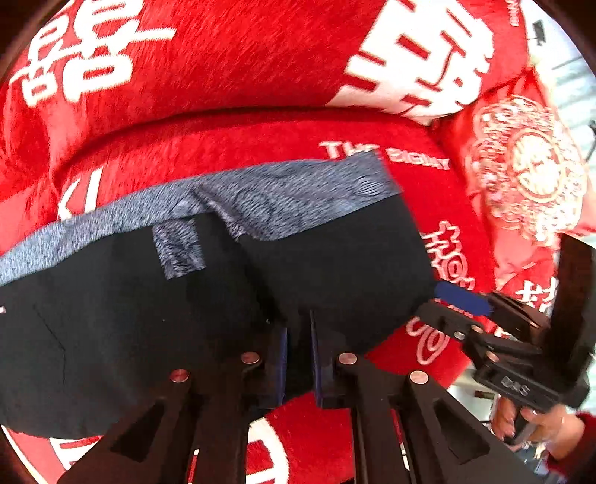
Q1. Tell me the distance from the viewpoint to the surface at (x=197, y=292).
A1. 0.138 m

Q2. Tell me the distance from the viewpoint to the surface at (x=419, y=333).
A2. 0.246 m

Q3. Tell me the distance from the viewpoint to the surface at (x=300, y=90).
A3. 0.202 m

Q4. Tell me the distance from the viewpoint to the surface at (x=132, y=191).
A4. 0.175 m

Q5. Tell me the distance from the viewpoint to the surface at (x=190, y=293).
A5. 0.137 m

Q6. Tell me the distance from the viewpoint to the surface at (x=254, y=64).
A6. 0.149 m

